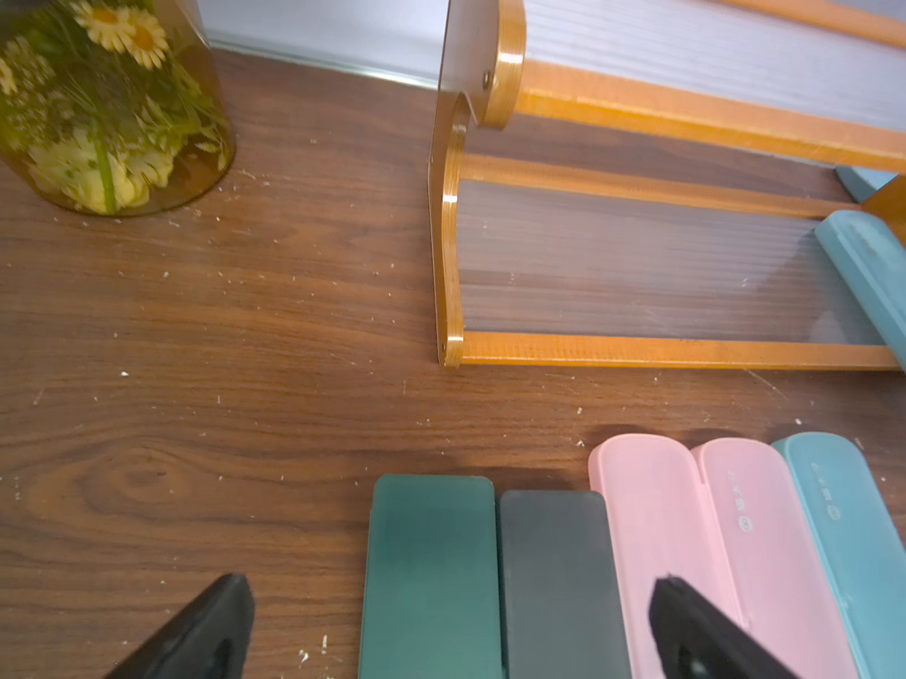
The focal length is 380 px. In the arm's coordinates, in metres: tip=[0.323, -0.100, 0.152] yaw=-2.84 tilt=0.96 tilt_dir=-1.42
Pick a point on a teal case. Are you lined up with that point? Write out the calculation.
Teal case: at (430, 632)
Going straight down, the gripper lands at: (413, 580)
Error right in the image ≈ 0.009 m
Error up in the image ≈ -0.022 m
Image right, in the arm's axes = (cos(yaw), sin(yaw)) = (cos(-2.84), sin(-2.84)) = (-0.955, -0.297)
Image up, in the arm's axes = (-sin(yaw), cos(yaw)) = (0.297, -0.955)
Move = error right * image right + error up * image up = 0.009 * (-0.955, -0.297) + (-0.022) * (0.297, -0.955) = (-0.015, 0.018) m
New position = tip + move = (0.323, -0.100) + (-0.015, 0.018) = (0.308, -0.082) m
Length of the move = sqrt((-0.015)^2 + 0.018^2) = 0.023 m
Lined up (within 0.02 m)? 0.023 >= 0.02, so no
